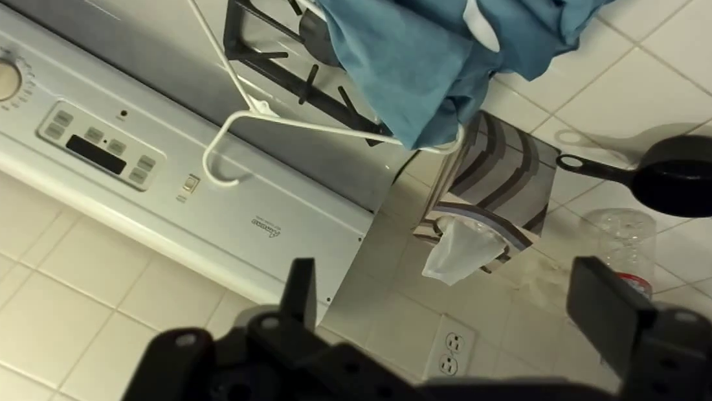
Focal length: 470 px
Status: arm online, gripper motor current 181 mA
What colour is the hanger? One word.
White
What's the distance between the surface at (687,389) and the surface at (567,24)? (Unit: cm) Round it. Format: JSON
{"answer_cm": 38}
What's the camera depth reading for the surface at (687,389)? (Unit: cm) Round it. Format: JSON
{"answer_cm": 8}
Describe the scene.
A tilted view shows a kitchen stove with a control panel beside a tiled counter and wall. A blue cloth and a white hanger are over the stove, and a patterned tissue box, a small black pan and a clear plastic bottle sit nearby. Dark gripper fingers are visible along the bottom edge.
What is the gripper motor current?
181 mA
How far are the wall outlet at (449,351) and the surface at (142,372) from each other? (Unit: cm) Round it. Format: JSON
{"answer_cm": 72}
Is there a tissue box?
Yes, there is one.
